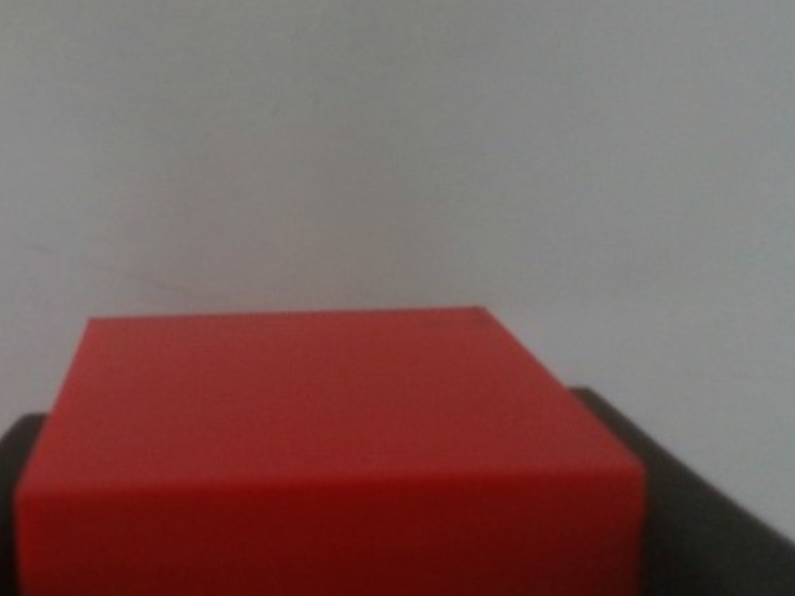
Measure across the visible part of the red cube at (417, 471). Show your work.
Physical size ≈ 5.6 cm
Edges: (26, 471), (640, 471)
Apparent size = 640 − 26 = 614 px
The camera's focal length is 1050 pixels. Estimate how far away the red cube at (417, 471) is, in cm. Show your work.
Depth = focal length × physical size / apparent size = 1050 × 5.6 / 614 = 9.6 cm
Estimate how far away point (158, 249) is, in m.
0.172
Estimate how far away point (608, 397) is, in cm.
18.4
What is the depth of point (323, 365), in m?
0.133
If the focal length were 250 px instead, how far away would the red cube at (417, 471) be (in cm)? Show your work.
Depth = focal length × physical size / apparent size = 250 × 5.6 / 614 = 2.3 cm
